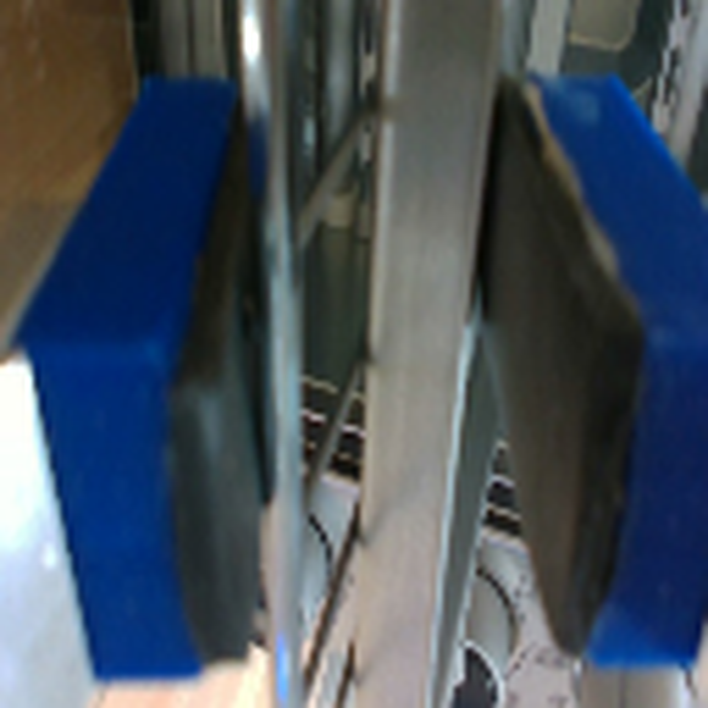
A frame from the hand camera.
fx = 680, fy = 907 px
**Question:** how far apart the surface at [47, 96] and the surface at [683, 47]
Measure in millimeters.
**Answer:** 217 mm

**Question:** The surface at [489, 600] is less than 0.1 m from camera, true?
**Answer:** no

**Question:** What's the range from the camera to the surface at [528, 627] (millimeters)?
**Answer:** 236 mm

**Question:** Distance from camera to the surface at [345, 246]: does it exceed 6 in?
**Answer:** yes

